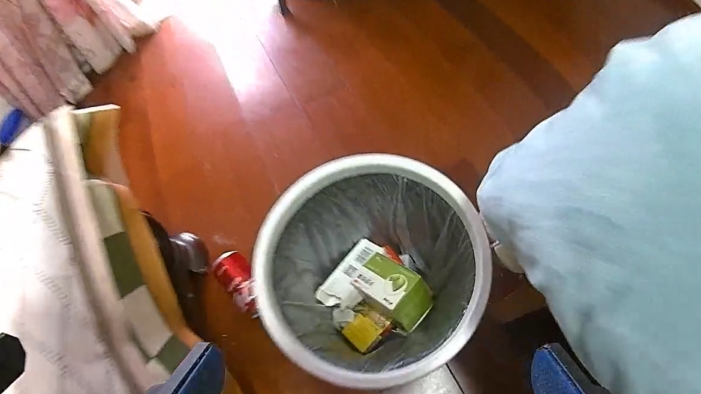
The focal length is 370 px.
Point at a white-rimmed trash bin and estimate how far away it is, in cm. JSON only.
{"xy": [398, 202], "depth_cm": 43.7}
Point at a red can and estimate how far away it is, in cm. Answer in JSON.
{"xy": [231, 269], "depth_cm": 58.0}
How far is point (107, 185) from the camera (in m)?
0.36
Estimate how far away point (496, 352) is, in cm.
55.4
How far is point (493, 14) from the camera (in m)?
0.81
